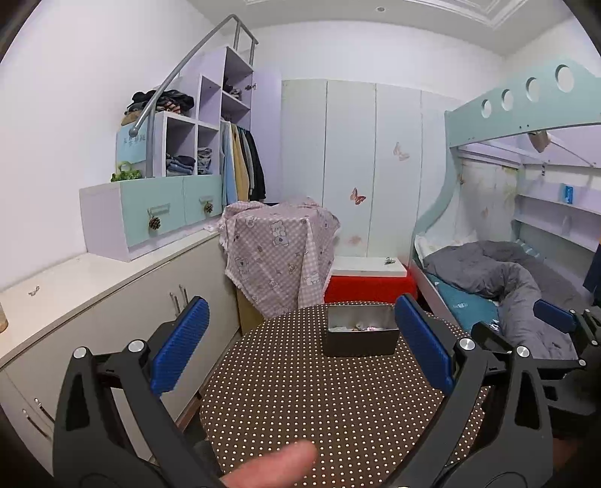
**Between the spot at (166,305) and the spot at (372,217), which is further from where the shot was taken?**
The spot at (372,217).

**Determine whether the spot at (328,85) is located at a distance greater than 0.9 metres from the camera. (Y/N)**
Y.

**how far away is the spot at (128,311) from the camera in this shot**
Approximately 0.5 metres.

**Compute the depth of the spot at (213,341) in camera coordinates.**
Approximately 1.1 metres.

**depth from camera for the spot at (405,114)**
Approximately 1.5 metres.

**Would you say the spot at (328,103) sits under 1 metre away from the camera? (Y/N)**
N.

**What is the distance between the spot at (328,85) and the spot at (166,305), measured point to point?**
Approximately 1.8 metres.

